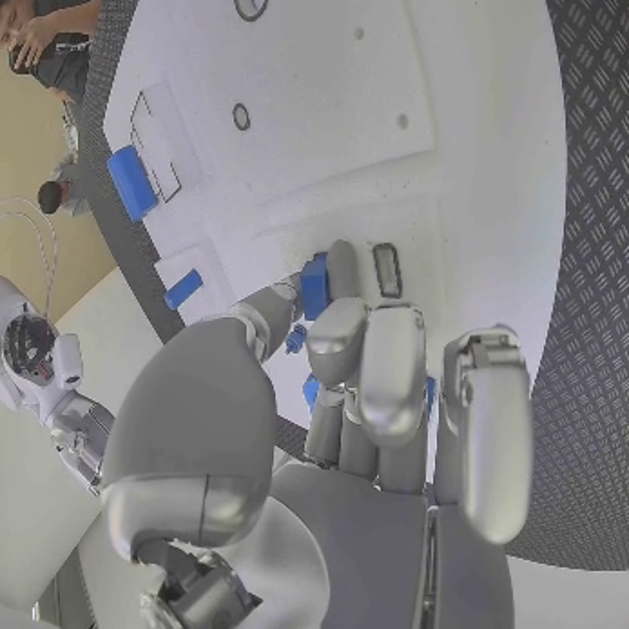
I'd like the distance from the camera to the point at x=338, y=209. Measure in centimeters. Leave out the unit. 12.3
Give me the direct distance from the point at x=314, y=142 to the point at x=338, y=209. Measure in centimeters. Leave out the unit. 3.0
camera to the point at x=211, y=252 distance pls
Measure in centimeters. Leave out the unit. 21.2
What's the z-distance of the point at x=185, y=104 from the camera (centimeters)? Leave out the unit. 13.9
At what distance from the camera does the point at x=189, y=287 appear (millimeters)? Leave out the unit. 220
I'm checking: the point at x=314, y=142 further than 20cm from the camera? no
